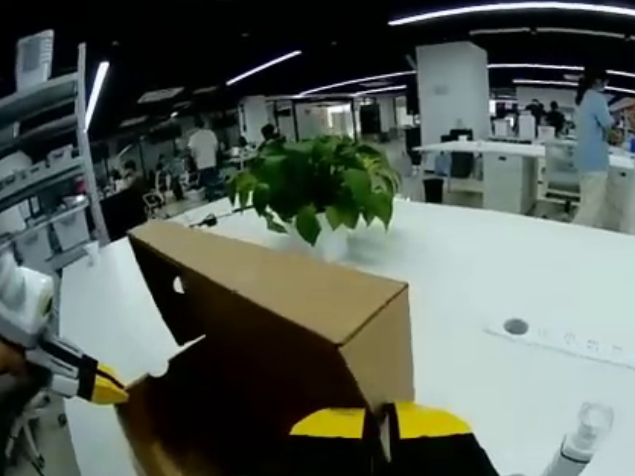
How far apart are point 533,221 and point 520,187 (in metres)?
2.165

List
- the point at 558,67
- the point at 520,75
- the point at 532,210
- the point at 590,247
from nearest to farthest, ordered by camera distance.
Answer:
the point at 590,247, the point at 532,210, the point at 558,67, the point at 520,75

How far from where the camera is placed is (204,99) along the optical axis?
19.510 feet

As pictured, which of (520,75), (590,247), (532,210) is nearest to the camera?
(590,247)

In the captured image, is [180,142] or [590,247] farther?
[180,142]

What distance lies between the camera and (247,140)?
638.4 cm

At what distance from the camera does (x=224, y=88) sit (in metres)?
6.048

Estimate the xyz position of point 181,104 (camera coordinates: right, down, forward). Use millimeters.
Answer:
(-2868, -2720, 5772)

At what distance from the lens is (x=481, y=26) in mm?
3801

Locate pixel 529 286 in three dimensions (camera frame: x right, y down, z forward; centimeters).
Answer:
(38.3, 8.6, 48.9)

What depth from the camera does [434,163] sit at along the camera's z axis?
4.417m

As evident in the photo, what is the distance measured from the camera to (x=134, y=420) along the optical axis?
0.961 ft

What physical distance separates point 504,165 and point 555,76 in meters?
4.221

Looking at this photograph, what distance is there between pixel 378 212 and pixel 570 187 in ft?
8.436

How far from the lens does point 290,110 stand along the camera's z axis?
6.252 metres

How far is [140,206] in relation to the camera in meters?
2.787

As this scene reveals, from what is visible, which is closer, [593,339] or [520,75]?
[593,339]

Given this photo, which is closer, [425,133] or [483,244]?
[483,244]

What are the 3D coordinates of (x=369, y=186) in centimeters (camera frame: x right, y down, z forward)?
(10.2, -10.5, 63.4)

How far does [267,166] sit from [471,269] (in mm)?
457

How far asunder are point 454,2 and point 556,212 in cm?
290.6

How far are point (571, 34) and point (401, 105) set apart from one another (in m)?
3.477

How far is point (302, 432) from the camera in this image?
8.4 cm
